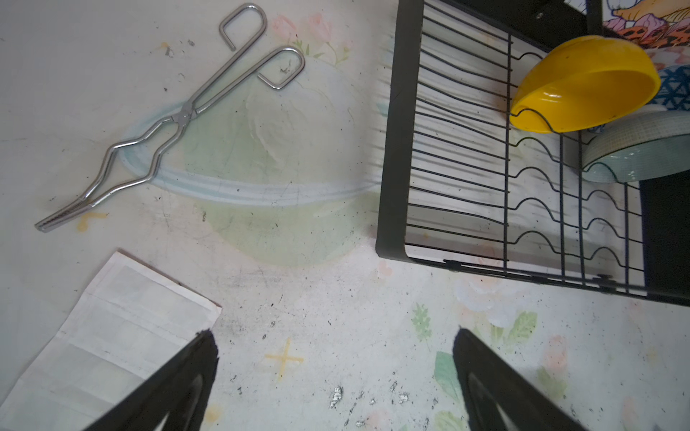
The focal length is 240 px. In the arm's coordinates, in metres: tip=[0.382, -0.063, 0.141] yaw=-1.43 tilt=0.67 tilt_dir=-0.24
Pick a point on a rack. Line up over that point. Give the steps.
Rack: pixel (490, 207)
Spot straight below the gripper: (294, 290)
Error right in the image ≈ 0.231 m
Error up in the image ≈ 0.078 m
Image right, in the arm's axes = (cos(yaw), sin(yaw)) = (cos(-1.43), sin(-1.43)) = (0.140, -0.990)
Image up, in the arm's axes = (-sin(yaw), cos(yaw)) = (0.990, 0.140)
Move = error right × image right + error up × image up = 0.231 × (0.140, -0.990) + 0.078 × (0.990, 0.140) = (0.110, -0.218) m
New position = tip + move = (0.382, -0.063) + (0.110, -0.218) = (0.492, -0.281) m
Distance to move = √(0.110² + (-0.218)²) = 0.244 m
Lined up before the move (within 0.02 m)? 0.244 ≥ 0.02, so no
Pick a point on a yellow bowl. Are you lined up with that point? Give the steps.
Yellow bowl: pixel (595, 79)
Spot straight below the gripper: (294, 290)
Error right in the image ≈ 0.310 m
Error up in the image ≈ 0.199 m
Image right, in the arm's axes = (cos(yaw), sin(yaw)) = (cos(-1.43), sin(-1.43)) = (0.140, -0.990)
Image up, in the arm's axes = (-sin(yaw), cos(yaw)) = (0.990, 0.140)
Move = error right × image right + error up × image up = 0.310 × (0.140, -0.990) + 0.199 × (0.990, 0.140) = (0.240, -0.279) m
New position = tip + move = (0.382, -0.063) + (0.240, -0.279) = (0.622, -0.342) m
Distance to move = √(0.240² + (-0.279)²) = 0.368 m
Lined up (within 0.02 m)? 0.368 ≥ 0.02, so no
